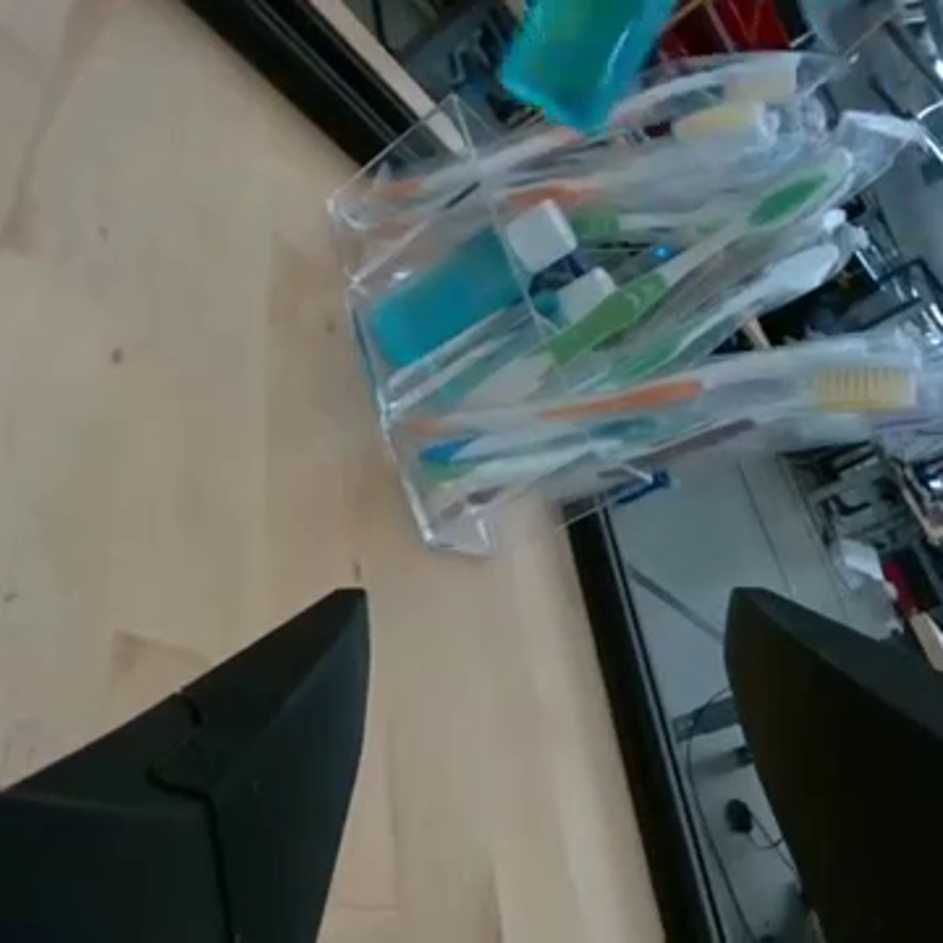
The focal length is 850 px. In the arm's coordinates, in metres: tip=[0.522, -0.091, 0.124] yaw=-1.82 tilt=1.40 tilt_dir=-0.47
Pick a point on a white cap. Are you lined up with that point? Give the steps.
White cap: pixel (540, 237)
Spot straight below the gripper: (23, 910)
Offset right in the image ≈ 0.042 m
Offset up in the image ≈ 0.238 m
Image right, in the arm's axes = (cos(yaw), sin(yaw)) = (cos(-1.82), sin(-1.82)) = (-0.247, -0.969)
Image up, in the arm's axes = (-sin(yaw), cos(yaw)) = (0.969, -0.247)
Move = offset right · image right + offset up · image up = 0.042 · (-0.247, -0.969) + 0.238 · (0.969, -0.247) = (0.220, -0.099) m
New position = tip + move = (0.522, -0.091) + (0.220, -0.099) = (0.742, -0.190) m
Length of the move = √(0.220² + (-0.099)²) = 0.241 m
Lined up (within 0.02 m)? 0.241 ≥ 0.02, so no
